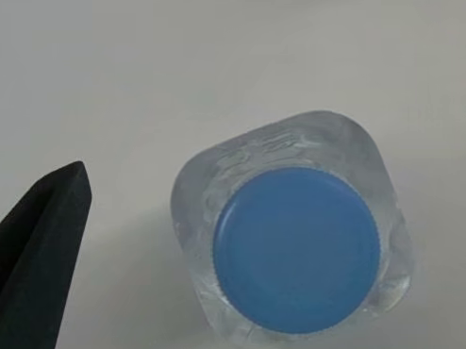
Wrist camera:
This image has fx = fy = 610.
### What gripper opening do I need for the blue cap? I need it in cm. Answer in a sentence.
That'd be about 3.1 centimetres.

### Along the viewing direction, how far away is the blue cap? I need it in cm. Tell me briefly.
11.4 centimetres, roughly.

